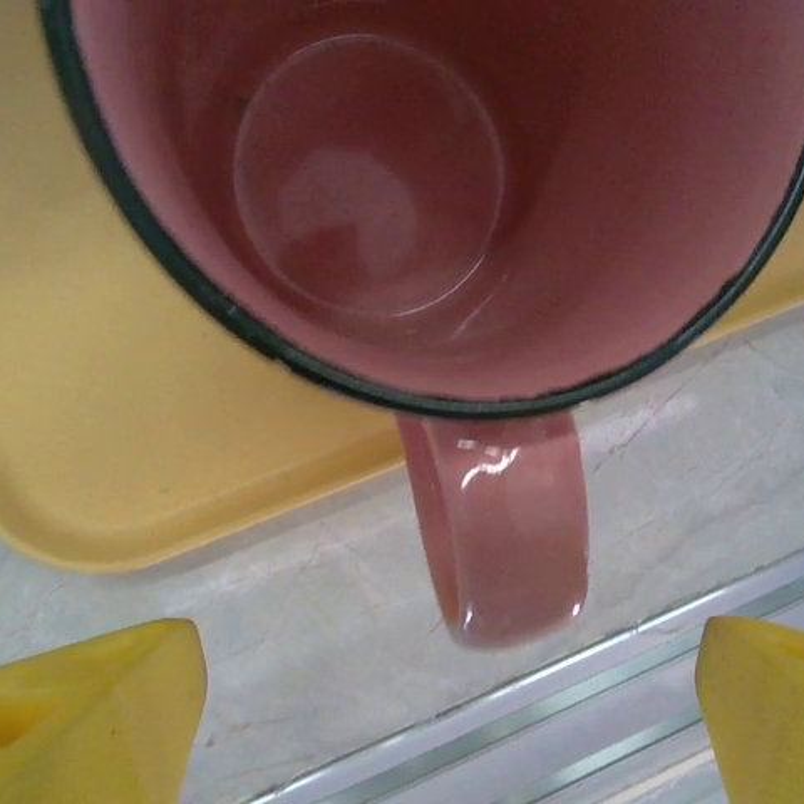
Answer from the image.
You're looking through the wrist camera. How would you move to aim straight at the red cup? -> Right by 8mm and up by 41mm
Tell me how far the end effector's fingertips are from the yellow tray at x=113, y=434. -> 123mm
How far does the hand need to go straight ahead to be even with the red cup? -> 113mm
